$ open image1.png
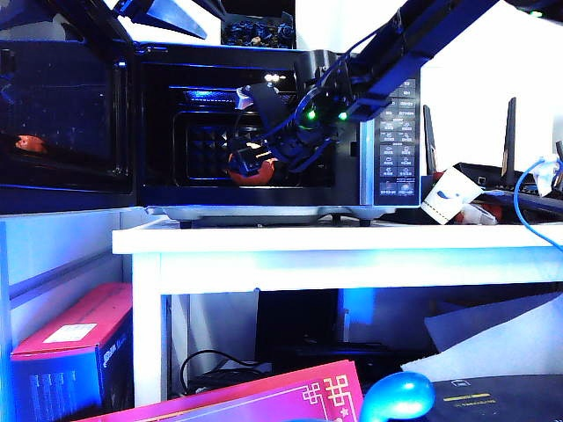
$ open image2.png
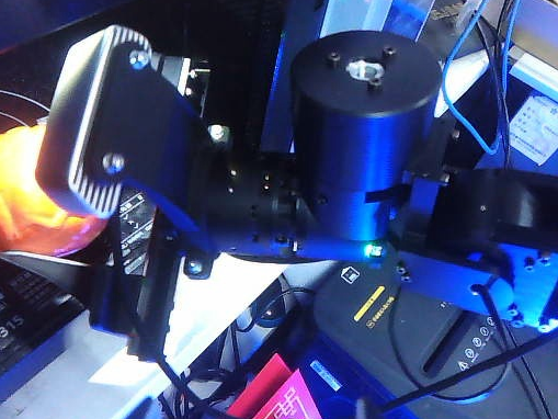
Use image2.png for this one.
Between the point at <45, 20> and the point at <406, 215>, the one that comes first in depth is the point at <45, 20>.
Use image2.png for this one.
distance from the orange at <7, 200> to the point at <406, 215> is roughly 202 mm
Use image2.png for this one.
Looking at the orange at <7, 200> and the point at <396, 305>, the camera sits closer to the orange at <7, 200>.
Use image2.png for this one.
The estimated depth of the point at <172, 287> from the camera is 262 mm.
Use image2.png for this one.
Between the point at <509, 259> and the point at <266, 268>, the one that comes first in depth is the point at <509, 259>.
